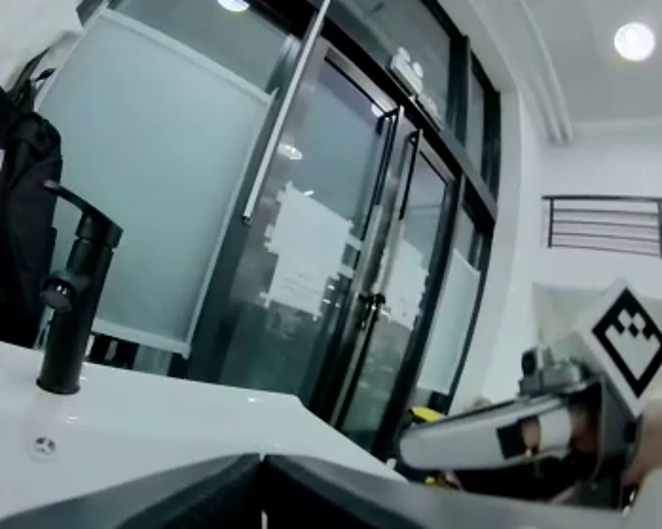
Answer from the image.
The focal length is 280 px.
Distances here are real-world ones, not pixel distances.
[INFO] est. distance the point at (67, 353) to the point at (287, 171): 1.28 m.
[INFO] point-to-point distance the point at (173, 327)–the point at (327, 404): 1.00 m.
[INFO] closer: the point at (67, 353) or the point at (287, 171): The point at (67, 353).
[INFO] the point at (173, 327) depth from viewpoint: 1.01 m.
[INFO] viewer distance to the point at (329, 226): 1.54 m.
